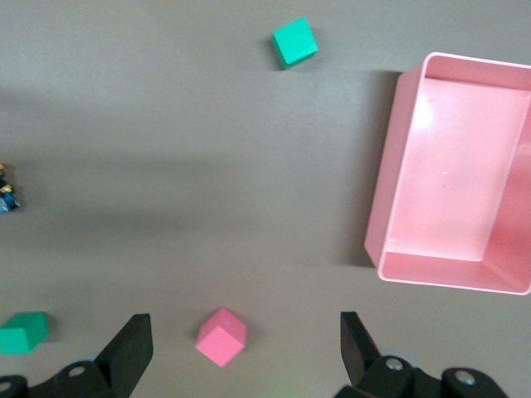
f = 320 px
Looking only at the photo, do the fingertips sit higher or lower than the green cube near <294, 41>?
lower
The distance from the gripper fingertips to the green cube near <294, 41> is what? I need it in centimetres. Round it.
40 centimetres
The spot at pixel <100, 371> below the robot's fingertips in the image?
yes
